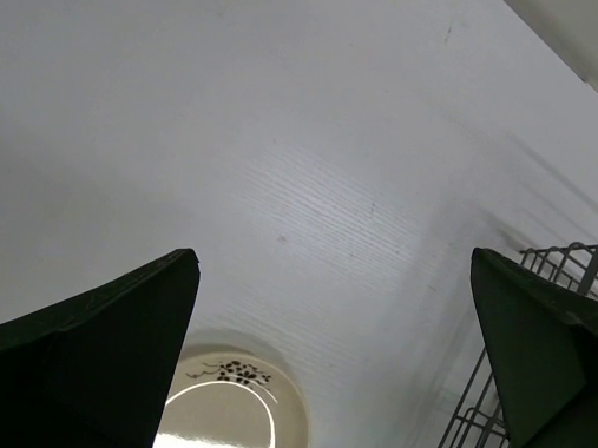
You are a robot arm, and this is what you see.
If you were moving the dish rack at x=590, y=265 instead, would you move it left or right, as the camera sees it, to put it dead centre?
left
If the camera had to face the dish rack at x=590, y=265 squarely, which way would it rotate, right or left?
right
